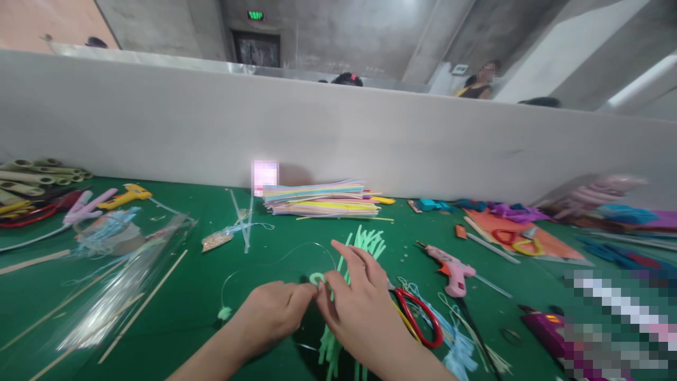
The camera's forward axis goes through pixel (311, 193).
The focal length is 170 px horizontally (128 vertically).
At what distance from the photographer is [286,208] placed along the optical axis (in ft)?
1.559

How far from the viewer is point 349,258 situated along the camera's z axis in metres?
0.231

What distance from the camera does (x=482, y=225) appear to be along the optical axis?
1.733ft

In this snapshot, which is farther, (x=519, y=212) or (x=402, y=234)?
(x=519, y=212)

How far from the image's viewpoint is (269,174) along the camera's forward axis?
1.690ft

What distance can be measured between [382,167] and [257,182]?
0.390 metres

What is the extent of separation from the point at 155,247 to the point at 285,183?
14.41 inches

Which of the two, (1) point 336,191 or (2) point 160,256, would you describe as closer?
(2) point 160,256

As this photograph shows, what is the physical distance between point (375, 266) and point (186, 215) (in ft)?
1.563

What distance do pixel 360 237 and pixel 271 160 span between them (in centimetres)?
37.0

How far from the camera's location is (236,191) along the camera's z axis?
0.571m

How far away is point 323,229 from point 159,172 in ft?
1.958

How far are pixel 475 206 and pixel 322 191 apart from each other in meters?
0.548

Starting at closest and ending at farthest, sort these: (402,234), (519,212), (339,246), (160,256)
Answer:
(339,246) → (160,256) → (402,234) → (519,212)

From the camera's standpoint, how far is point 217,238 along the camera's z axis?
380mm

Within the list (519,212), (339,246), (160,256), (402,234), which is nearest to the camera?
(339,246)

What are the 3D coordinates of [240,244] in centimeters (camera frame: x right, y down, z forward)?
(-16.3, 15.6, 38.6)

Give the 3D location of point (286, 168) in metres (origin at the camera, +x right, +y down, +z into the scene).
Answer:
(-0.078, -0.097, 0.511)

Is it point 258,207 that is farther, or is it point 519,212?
point 519,212

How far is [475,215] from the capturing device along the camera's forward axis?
579 millimetres

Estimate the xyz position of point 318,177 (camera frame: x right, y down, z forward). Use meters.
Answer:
(0.021, -0.063, 0.524)

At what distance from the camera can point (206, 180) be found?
1.838 feet

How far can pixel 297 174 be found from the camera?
52.0cm
